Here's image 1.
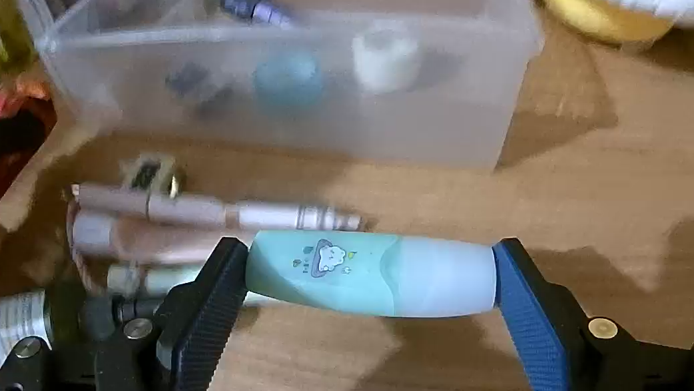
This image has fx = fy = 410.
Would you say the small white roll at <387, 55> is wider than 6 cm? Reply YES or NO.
NO
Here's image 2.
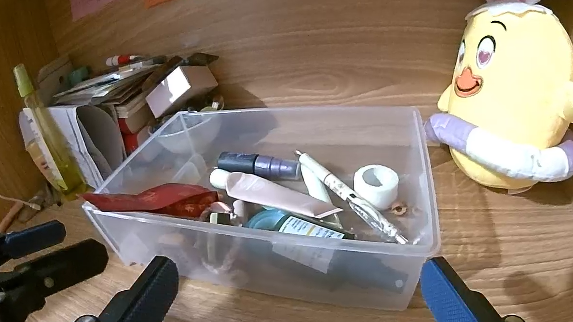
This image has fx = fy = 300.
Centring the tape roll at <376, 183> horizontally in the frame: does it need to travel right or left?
left
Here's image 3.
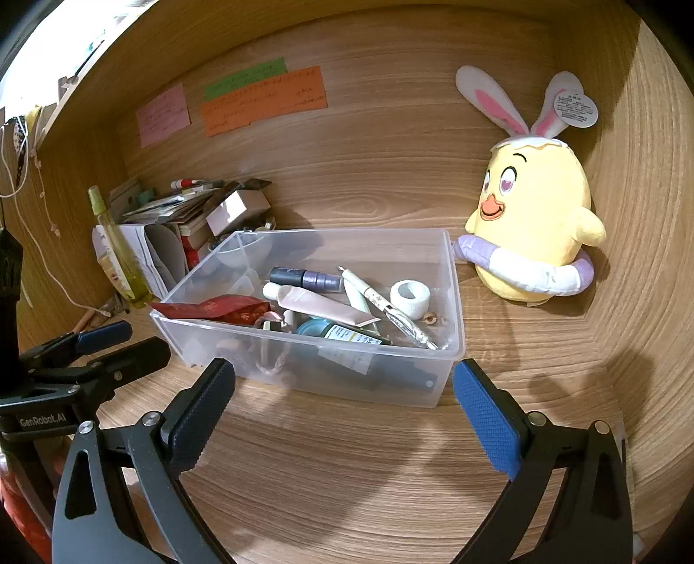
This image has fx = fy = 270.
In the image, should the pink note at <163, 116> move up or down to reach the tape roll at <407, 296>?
down
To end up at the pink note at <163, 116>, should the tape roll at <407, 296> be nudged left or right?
left
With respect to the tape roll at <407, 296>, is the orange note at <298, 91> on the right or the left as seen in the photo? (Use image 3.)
left
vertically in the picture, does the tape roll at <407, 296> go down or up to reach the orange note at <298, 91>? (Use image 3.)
up
